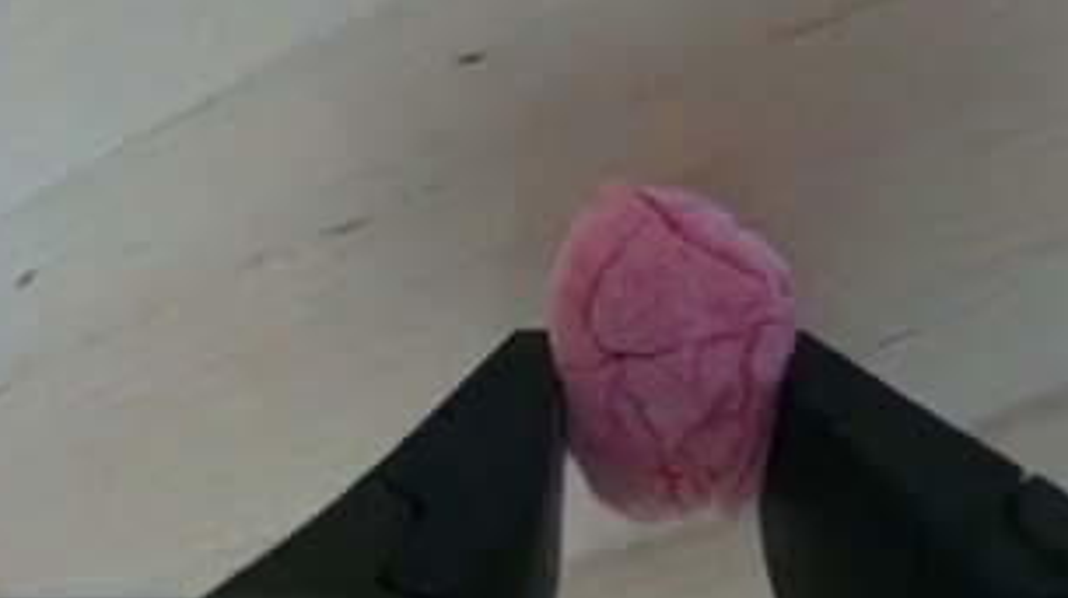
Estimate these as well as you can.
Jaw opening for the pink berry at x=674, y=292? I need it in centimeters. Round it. 2 cm
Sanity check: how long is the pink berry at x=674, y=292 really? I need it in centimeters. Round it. 3 cm
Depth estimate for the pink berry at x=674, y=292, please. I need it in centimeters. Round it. 10 cm
